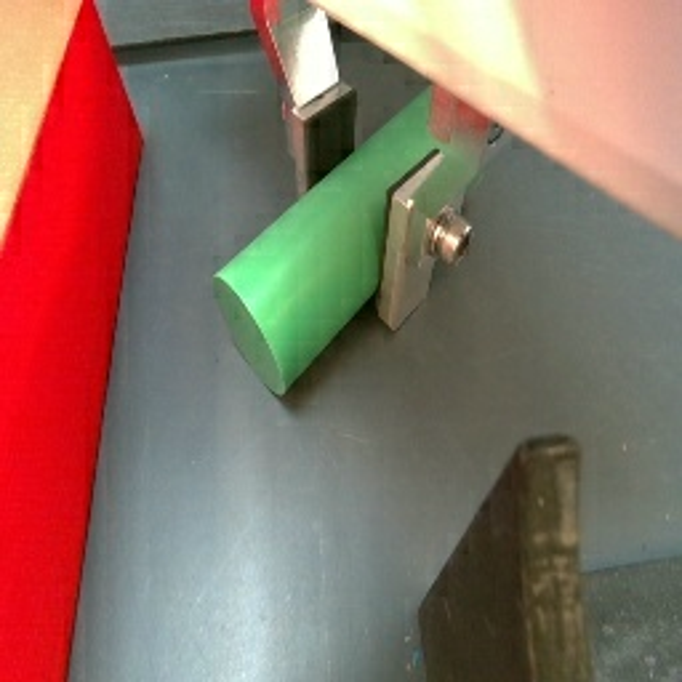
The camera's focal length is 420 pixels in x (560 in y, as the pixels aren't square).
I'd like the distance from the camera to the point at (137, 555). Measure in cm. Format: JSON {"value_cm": 11.1}
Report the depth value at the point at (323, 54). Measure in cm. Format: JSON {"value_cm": 12.7}
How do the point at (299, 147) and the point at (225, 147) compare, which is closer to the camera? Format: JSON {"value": "point at (299, 147)"}
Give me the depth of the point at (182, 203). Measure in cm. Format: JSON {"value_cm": 17.1}
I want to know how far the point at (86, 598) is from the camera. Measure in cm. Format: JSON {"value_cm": 10.7}
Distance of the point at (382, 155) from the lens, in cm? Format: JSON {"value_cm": 13.0}
